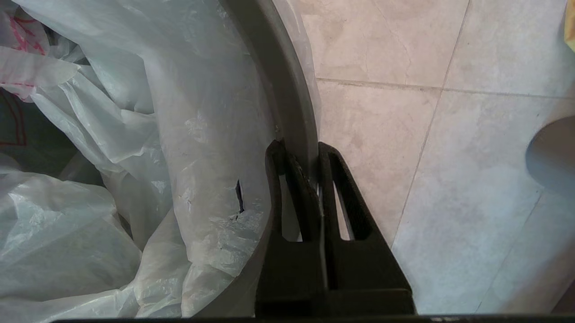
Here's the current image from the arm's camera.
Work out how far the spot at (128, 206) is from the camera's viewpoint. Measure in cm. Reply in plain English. Looks like 21.8 centimeters.
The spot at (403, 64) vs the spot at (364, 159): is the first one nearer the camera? yep
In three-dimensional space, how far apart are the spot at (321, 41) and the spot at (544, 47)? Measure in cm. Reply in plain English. Straight line: 33.1 centimeters.
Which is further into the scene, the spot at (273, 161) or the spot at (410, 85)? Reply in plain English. It's the spot at (410, 85).
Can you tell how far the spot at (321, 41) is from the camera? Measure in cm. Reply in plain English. The depth is 35.8 centimeters.
